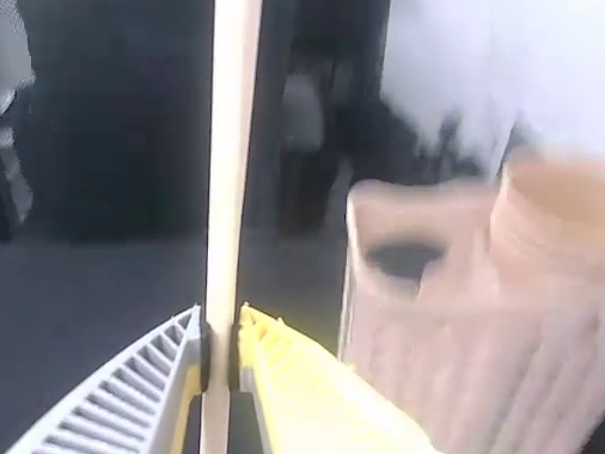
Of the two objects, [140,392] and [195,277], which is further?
[195,277]

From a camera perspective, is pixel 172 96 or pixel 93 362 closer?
pixel 93 362

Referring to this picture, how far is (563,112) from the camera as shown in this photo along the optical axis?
1079mm

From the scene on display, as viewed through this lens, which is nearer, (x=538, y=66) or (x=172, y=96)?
(x=172, y=96)

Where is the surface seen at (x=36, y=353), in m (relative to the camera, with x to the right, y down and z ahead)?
(-0.198, 0.094, 0.396)

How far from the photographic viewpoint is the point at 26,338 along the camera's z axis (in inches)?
16.01

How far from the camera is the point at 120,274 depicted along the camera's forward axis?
1.522ft

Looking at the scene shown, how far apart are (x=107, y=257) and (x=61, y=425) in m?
0.422

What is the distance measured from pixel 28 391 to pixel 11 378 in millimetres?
20

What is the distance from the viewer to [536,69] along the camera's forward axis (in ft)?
3.756

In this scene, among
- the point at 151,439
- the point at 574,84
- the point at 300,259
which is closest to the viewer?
the point at 151,439

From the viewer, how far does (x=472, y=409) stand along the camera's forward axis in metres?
0.302

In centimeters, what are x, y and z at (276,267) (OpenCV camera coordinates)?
(-2.3, 3.5, 48.0)

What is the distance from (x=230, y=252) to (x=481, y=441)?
258mm

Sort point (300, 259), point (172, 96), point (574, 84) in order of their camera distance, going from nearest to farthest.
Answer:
point (300, 259)
point (172, 96)
point (574, 84)

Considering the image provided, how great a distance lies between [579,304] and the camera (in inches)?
10.51

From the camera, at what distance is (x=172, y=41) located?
570 mm

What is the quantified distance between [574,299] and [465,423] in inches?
3.67

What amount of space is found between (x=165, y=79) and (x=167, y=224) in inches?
7.50

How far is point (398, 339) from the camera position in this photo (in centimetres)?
27.5

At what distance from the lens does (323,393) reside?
0.097 m

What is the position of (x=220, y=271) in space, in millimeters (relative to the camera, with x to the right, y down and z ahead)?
(-18, 10, 122)

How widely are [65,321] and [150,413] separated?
371 mm
